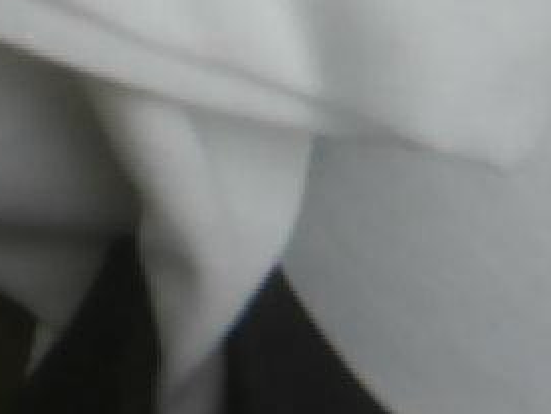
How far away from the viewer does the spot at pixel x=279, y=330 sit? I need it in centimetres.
About 9.6 centimetres

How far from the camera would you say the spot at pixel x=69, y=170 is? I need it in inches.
About 4.1 inches

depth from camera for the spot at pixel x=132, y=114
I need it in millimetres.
About 98 millimetres

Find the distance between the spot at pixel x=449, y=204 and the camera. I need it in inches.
About 4.6 inches

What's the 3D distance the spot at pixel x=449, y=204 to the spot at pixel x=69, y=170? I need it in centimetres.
About 4.3 centimetres

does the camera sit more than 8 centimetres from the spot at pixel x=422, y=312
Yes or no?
Yes

